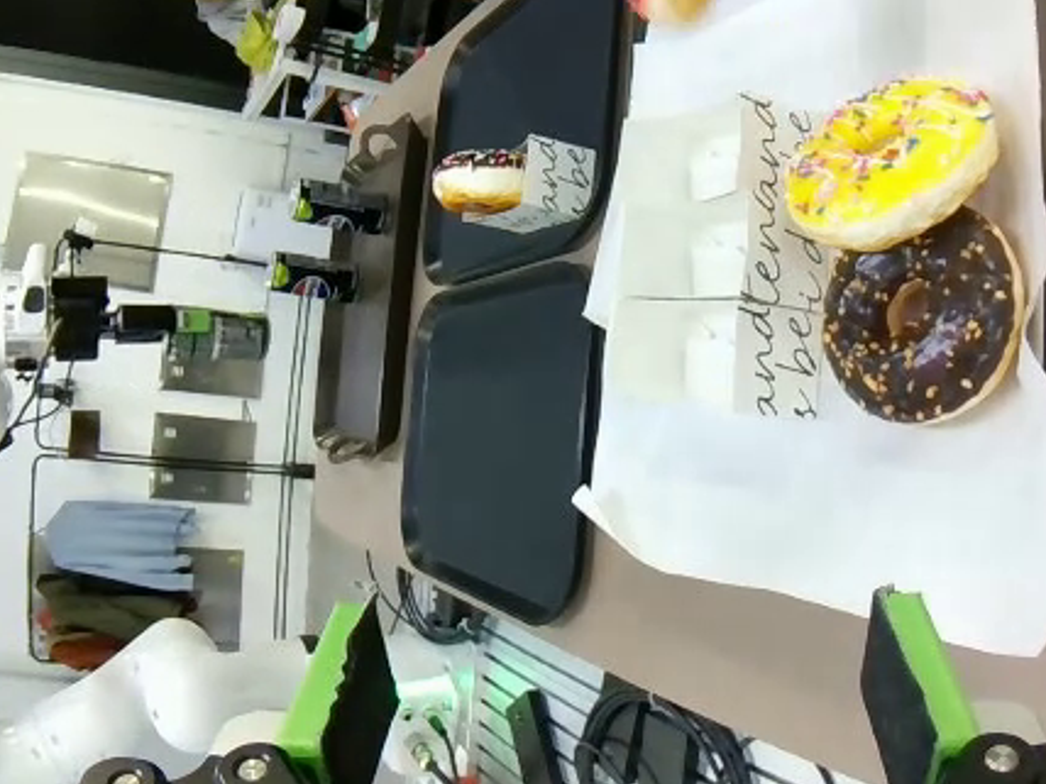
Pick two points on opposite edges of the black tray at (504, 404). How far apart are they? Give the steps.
Real size ≈ 27.1 cm
Opposite edges: (488, 604), (510, 277)
Size in pixels = √((510 − 488)² + (604 − 277)²) = 328 px
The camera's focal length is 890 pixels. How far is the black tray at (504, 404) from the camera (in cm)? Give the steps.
Distance = focal length × real size / size in pixels = 890 × 27.1 / 328 = 73.5 cm
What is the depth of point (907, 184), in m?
0.304
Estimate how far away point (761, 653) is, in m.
0.447
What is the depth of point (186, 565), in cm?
316.0
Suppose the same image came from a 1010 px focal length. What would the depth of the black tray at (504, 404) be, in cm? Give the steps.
Distance = focal length × real size / size in pixels = 1010 × 27.1 / 328 = 83.4 cm
